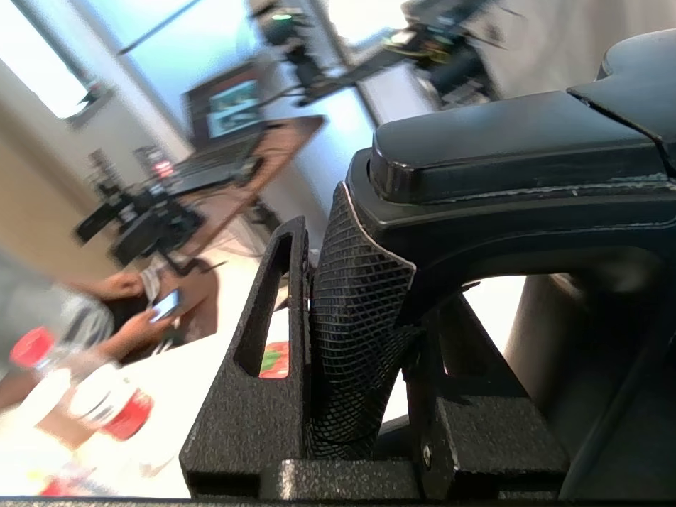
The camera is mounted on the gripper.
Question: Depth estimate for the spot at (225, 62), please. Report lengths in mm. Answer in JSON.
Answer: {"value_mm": 1460}

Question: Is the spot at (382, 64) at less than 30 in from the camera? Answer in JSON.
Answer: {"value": false}

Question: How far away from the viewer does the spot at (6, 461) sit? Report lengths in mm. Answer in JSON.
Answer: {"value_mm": 686}

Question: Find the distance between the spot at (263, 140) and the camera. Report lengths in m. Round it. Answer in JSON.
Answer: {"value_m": 1.29}

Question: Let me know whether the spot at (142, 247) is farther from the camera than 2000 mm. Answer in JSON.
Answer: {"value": false}

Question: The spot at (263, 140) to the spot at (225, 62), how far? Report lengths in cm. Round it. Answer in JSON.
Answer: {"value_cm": 38}

